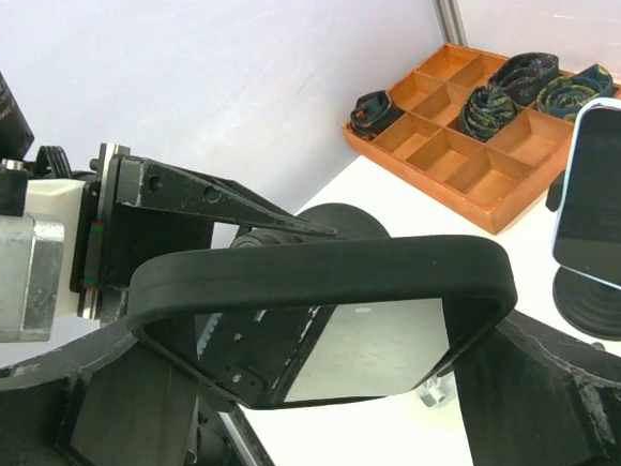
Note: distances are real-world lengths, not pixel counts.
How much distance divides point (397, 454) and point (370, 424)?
1.73 inches

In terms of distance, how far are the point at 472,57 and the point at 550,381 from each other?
0.818 metres

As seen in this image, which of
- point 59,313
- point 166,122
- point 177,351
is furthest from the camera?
point 166,122

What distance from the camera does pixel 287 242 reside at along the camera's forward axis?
24.9 cm

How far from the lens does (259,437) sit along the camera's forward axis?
0.562 metres

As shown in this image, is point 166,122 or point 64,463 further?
point 166,122

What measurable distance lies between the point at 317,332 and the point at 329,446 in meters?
0.480

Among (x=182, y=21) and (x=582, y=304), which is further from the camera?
(x=182, y=21)

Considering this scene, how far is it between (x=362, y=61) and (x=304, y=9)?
5.65 inches

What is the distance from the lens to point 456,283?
0.259 ft

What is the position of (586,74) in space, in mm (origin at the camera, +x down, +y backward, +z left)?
(-216, -609, -376)

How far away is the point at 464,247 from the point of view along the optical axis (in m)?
0.081

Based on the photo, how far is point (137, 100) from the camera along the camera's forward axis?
2.108ft

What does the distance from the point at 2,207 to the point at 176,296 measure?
0.355 feet

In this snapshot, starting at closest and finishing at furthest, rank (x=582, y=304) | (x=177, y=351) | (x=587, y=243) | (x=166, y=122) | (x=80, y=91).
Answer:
1. (x=177, y=351)
2. (x=587, y=243)
3. (x=582, y=304)
4. (x=80, y=91)
5. (x=166, y=122)

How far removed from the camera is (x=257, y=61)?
2.316 ft

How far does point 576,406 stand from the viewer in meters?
0.066

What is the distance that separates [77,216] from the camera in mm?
207

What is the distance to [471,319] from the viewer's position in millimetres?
90

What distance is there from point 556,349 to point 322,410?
501mm

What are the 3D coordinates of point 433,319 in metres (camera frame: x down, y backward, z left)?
(0.017, -0.088, -0.024)

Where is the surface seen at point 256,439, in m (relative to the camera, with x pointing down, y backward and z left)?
(0.251, -0.563, 0.065)
